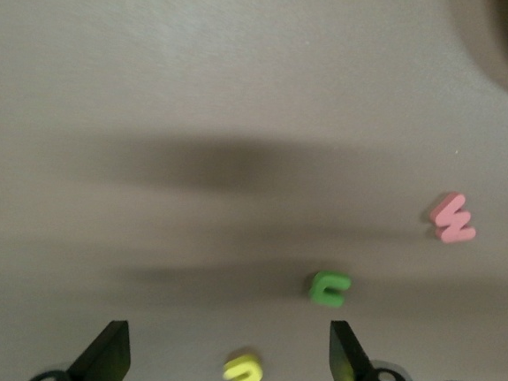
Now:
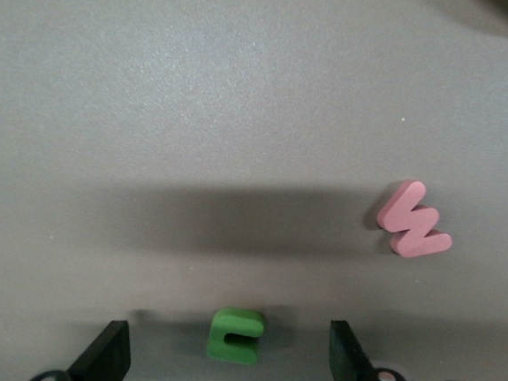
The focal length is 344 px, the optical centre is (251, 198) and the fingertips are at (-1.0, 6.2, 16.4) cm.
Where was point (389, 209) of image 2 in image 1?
[440, 212]
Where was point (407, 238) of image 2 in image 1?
[448, 230]
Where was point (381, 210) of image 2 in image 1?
[433, 211]
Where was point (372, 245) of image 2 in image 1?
[423, 233]
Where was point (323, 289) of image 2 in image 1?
[388, 260]
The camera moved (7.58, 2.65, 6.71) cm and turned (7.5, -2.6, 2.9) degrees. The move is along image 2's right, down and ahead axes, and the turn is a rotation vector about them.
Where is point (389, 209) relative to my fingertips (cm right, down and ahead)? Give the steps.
In image 1: (440, 212)
Lens distortion: small
With the camera's turn undone = (440, 212) rotated by (-7.5, 2.6, -2.9) degrees = (465, 248)
Disparity in x = 465 - 389 = 76 px
Pixels from centre = 465 - 251 = 214 px
Depth = (focal length * move right - pixels from centre * move ahead) / disparity = (344 * 7.58 - 214 * 6.71) / 76 = (2607.52 - 1435.94) / 76 = 1171.58 / 76 = 15.4 cm
Right of the camera = (x - centre x) * depth / focal length = (389 - 251) * 15.4 / 344 = 6.2 cm
Down from the camera = (y - centre y) * depth / focal length = (209 - 198) * 15.4 / 344 = 0.5 cm
From the fingertips = (right, down, depth) - fingertips = (6.2, 0.5, 15.4) - (-1.0, 6.2, 16.4) = (7.2, -5.7, -1.0) cm
Between the fingers? no
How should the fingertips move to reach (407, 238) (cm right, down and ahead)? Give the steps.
In image 1: (448, 230)
Lens distortion: small
With the camera's turn undone = (448, 230) rotated by (-7.5, 2.6, -2.9) degrees = (476, 267)
Disparity in x = 476 - 407 = 69 px
Pixels from centre = 476 - 251 = 225 px
Depth = (focal length * move right - pixels from centre * move ahead) / disparity = (344 * 7.58 - 225 * 6.71) / 69 = (2607.52 - 1509.75) / 69 = 1097.77 / 69 = 15.9 cm
Right of the camera = (x - centre x) * depth / focal length = (407 - 251) * 15.9 / 344 = 7.2 cm
Down from the camera = (y - centre y) * depth / focal length = (238 - 198) * 15.9 / 344 = 1.8 cm
From the fingertips = (right, down, depth) - fingertips = (7.2, 1.8, 15.9) - (-1.0, 6.2, 16.4) = (8.2, -4.4, -0.5) cm
Between the fingers? no
